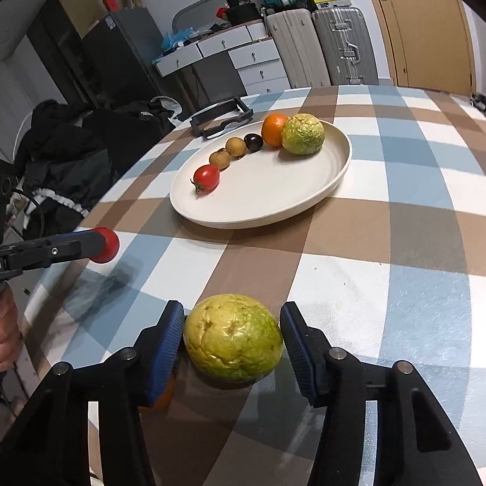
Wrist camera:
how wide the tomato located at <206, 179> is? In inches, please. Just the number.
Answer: 1.3
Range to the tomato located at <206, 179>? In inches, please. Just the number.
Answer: 9.6
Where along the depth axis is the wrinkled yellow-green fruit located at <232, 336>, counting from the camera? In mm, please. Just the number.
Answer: 100
